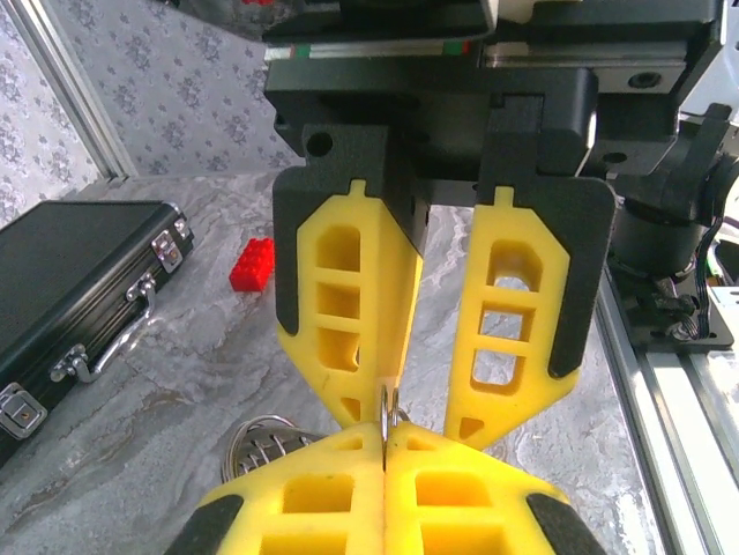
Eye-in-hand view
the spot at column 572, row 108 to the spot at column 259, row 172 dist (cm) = 63
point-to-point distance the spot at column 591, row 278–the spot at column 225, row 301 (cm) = 42
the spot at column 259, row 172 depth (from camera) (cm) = 67
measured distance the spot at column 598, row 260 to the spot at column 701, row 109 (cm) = 29
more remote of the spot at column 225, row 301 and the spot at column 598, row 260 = spot at column 225, row 301
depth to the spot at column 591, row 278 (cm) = 9
